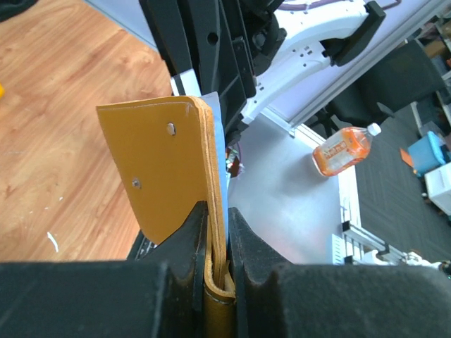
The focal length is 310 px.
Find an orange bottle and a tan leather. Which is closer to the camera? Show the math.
Orange bottle: at (344, 149), depth ≈ 84.9 cm
Tan leather: at (165, 161), depth ≈ 15.8 cm
Compare the depths: 15.8 < 84.9
Closer: tan leather
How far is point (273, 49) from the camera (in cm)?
36.6
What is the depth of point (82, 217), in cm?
49.0
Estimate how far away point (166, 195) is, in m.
0.168
